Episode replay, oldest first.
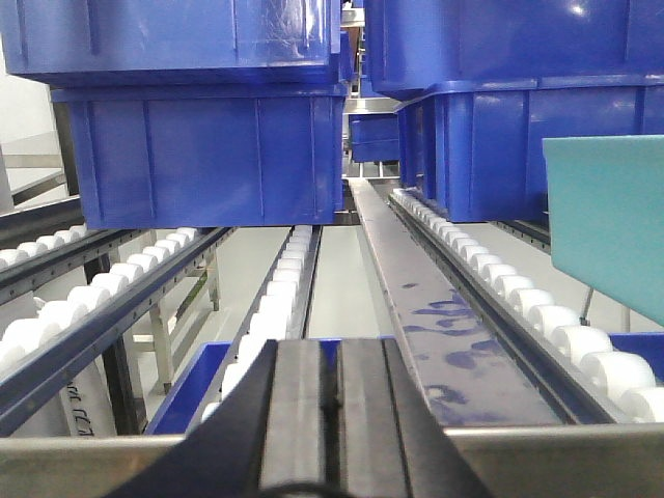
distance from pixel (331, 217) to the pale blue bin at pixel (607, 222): 13.8 inches
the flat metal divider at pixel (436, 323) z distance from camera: 10.8 inches
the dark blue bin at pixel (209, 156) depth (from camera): 24.7 inches
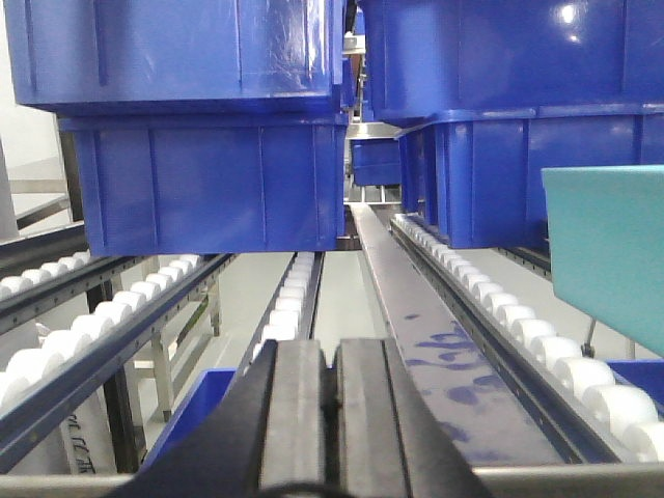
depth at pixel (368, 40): 29.4 inches
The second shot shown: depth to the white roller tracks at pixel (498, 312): 15.6 inches
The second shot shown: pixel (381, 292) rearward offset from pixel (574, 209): 2.6 inches
